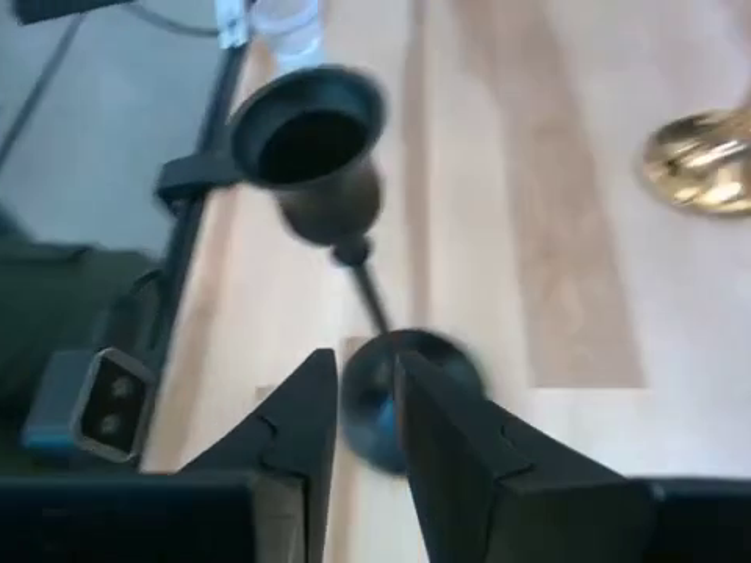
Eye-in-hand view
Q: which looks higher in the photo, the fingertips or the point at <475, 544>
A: The fingertips are higher in the photo.
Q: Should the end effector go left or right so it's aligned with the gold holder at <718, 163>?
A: The side of the gripper that the gold holder at <718, 163> is on is the right.
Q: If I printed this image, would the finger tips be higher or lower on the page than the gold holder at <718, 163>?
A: The finger tips are lower in the image.
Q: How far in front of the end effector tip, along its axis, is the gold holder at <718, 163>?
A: Along the gripper's pointing direction, the gold holder at <718, 163> lies ahead of the fingertips by 15.6 centimetres.
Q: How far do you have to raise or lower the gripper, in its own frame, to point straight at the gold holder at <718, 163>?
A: The up/down offset of the gold holder at <718, 163> from the tool axis, in the tool frame, is 2.5 centimetres up.
